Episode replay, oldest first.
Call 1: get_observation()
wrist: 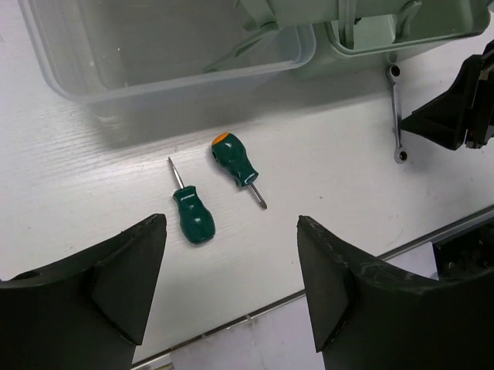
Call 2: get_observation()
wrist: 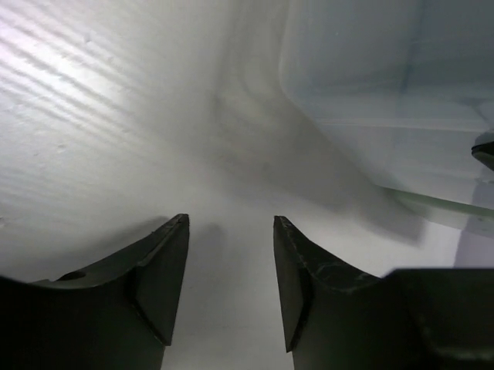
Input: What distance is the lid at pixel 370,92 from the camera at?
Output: 12.5 cm.
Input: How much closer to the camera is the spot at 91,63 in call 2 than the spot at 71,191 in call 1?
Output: 17.4 cm.
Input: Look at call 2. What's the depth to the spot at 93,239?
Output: 13.4 cm.
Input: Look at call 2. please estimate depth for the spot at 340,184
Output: 27.3 cm.
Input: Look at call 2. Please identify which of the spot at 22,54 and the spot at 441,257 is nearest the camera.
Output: The spot at 22,54.
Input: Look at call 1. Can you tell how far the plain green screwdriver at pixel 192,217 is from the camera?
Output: 30.7 cm.
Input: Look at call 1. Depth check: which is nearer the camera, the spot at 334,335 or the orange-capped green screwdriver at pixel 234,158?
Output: The spot at 334,335.
